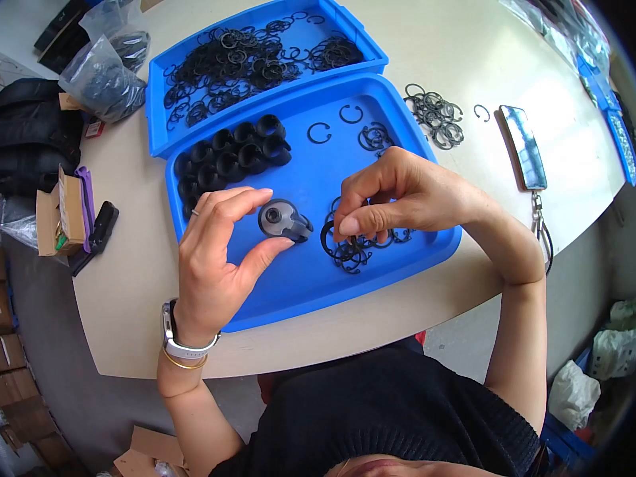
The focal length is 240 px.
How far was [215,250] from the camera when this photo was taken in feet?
0.518

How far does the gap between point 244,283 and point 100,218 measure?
0.420 m

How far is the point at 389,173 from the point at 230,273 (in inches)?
5.74

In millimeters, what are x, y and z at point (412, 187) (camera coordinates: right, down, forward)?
(71, -37, 169)

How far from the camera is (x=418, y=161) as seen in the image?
0.542 feet

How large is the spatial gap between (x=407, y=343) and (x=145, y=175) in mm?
604

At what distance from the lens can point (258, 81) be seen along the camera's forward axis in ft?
1.150

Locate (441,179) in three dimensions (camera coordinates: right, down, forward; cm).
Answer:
(9.4, -4.3, 16.3)

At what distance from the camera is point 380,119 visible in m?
0.336

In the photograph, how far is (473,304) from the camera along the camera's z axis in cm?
31.0

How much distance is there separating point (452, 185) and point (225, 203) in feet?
0.548

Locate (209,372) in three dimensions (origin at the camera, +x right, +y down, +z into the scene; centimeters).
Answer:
(-17.2, 22.5, 33.0)

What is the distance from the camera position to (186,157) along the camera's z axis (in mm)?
323

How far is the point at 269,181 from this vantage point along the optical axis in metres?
0.346

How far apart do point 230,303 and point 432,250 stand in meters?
0.262

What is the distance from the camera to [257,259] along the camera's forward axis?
196mm

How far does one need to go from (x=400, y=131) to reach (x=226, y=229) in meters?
0.290

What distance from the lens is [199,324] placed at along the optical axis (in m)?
0.183
